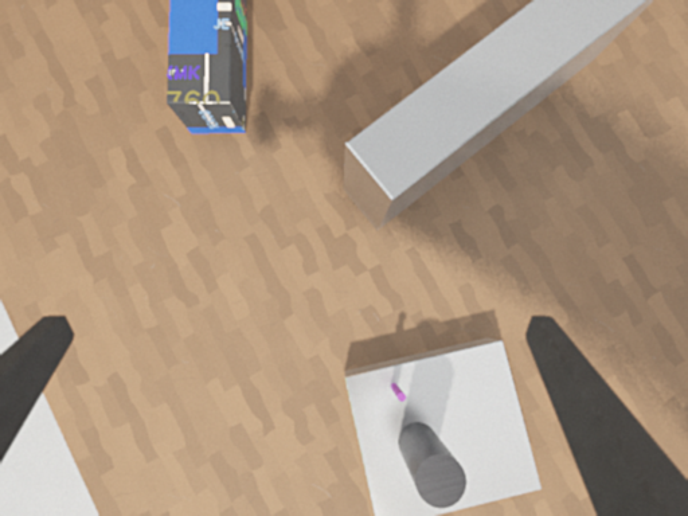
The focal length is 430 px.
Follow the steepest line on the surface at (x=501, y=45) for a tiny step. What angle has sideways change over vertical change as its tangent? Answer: 90 degrees
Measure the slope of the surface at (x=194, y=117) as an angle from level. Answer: 90 degrees
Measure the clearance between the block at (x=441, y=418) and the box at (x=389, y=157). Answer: 3 in
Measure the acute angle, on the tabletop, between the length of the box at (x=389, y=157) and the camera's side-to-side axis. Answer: 39 degrees
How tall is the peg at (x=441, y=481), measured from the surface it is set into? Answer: 2 in
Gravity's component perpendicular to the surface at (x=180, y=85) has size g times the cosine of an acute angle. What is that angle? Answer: 0 degrees
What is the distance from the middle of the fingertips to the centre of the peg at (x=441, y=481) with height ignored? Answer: 3 in
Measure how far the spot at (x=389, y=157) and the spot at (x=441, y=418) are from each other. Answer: 6 in
